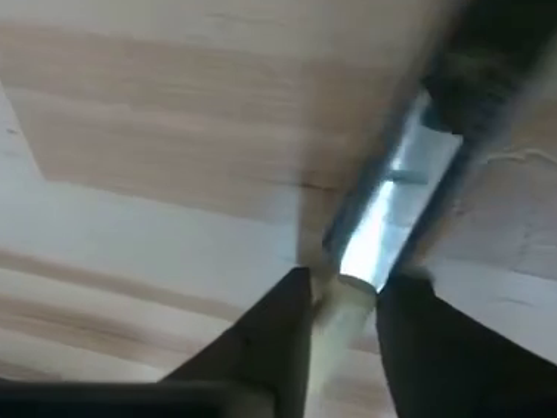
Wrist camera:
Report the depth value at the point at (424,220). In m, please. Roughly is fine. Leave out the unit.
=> 0.08
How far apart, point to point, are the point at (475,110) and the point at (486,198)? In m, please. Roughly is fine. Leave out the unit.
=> 0.02
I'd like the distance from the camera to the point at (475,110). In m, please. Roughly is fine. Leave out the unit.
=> 0.07
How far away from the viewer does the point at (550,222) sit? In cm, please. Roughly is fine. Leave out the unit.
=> 8
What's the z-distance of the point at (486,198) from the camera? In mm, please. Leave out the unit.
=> 80
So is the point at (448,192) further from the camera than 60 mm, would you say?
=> Yes.
